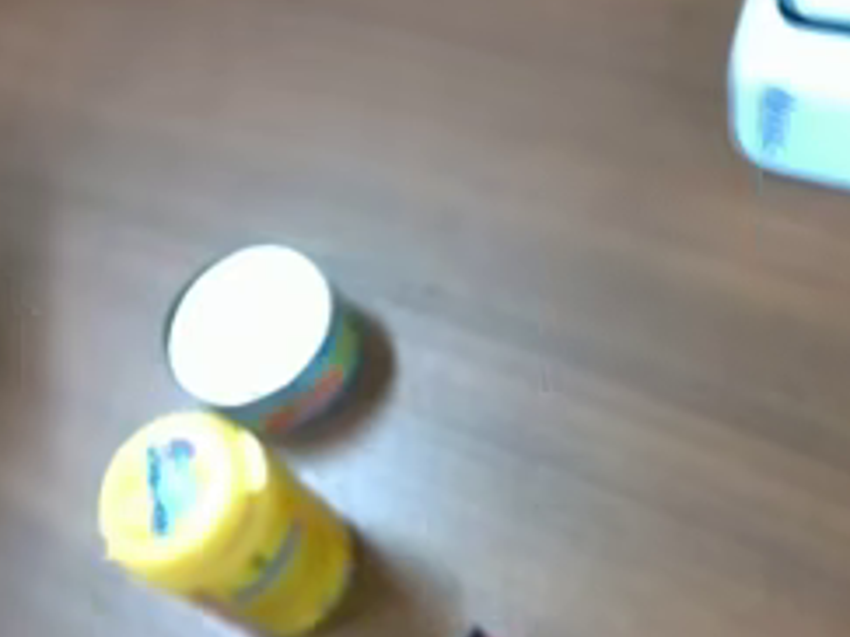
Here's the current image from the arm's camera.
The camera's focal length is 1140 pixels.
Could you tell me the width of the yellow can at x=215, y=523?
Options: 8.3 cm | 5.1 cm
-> 5.1 cm
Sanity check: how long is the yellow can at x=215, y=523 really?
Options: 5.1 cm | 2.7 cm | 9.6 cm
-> 9.6 cm
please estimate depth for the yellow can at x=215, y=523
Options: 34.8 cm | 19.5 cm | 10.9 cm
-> 34.8 cm
